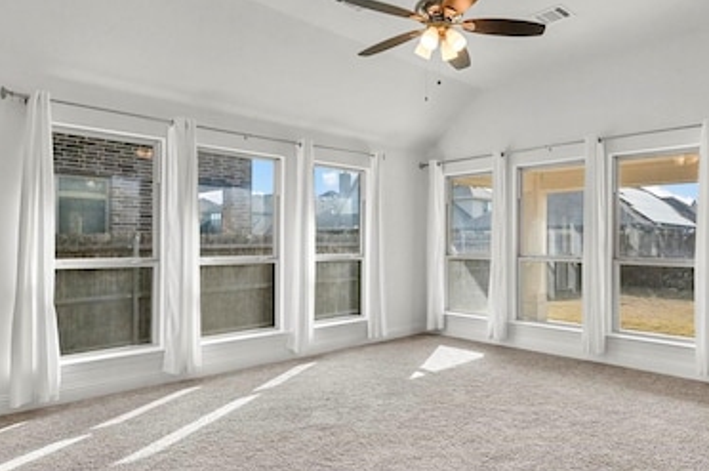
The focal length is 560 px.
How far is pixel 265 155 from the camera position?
19.2ft

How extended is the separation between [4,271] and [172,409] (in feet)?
4.99

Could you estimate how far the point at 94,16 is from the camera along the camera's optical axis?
4.27 meters

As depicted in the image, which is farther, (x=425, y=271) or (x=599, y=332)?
(x=425, y=271)

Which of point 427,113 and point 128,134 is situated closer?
point 128,134

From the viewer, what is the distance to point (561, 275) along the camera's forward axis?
5917mm

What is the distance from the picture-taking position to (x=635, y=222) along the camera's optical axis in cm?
516

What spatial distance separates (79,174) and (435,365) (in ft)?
11.5

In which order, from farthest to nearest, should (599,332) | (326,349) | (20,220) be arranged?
1. (326,349)
2. (599,332)
3. (20,220)

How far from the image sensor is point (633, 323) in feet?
16.8

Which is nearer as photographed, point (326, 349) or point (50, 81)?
point (50, 81)

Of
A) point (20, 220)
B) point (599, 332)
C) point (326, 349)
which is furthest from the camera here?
point (326, 349)

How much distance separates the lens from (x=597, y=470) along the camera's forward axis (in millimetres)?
2829

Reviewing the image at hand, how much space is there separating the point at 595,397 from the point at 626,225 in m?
1.94

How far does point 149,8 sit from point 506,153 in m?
3.79

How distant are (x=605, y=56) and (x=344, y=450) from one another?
4404 millimetres

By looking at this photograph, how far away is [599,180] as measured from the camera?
520 cm

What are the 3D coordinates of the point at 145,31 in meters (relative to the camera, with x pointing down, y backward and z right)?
(-1.53, -4.52, -1.52)

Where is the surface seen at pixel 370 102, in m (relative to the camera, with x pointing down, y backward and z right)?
(-1.44, -6.07, 0.21)

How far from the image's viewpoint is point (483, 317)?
21.7 feet

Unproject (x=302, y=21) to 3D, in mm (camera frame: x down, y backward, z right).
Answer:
(-1802, -4861, -404)

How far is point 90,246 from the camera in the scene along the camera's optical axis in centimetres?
493

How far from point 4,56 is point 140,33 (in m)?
0.88
